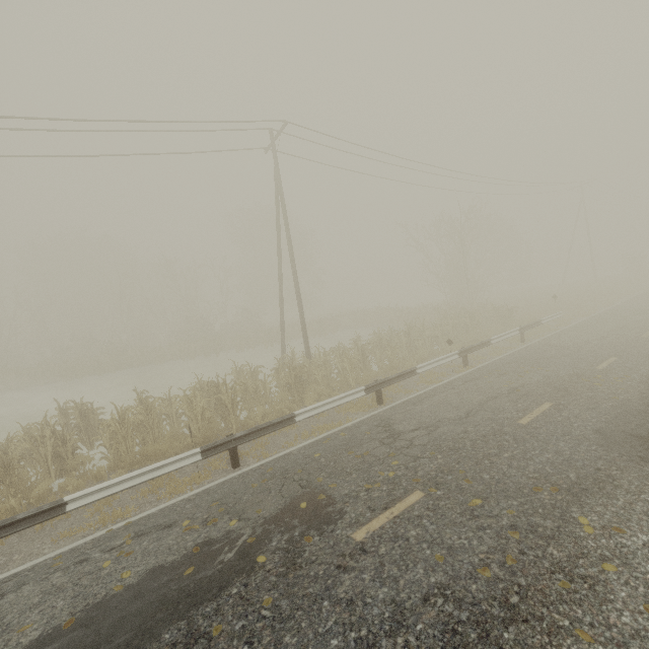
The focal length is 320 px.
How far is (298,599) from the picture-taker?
407 cm

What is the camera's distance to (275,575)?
448 centimetres

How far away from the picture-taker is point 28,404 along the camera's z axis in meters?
21.7

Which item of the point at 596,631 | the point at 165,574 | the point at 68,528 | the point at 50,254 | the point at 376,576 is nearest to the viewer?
the point at 596,631

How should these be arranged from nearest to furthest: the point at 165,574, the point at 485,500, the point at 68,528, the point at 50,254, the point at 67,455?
the point at 165,574
the point at 485,500
the point at 68,528
the point at 67,455
the point at 50,254

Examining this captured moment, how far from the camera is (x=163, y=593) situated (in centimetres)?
448

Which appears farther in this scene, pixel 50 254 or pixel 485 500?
pixel 50 254

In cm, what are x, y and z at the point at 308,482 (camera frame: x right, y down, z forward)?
(-32, 323, 665)

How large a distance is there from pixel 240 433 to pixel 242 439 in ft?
0.59

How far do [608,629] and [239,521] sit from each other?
5049 millimetres

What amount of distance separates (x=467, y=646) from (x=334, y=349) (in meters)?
13.7

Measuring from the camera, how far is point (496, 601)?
372 cm

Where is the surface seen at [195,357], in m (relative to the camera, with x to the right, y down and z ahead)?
(-11.59, 2.95, 29.08)

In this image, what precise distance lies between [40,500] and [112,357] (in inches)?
950

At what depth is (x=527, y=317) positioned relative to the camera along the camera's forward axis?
20.8m

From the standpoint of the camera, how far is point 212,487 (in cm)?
716

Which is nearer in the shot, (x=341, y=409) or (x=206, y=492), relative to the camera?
(x=206, y=492)

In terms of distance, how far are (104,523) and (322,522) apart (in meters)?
4.67

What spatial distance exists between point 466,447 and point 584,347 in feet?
32.0

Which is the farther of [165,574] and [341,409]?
[341,409]

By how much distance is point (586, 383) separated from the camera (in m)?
9.38

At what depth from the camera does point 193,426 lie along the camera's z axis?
35.7ft

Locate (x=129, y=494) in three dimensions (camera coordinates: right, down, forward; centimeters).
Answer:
(-465, 404, 772)
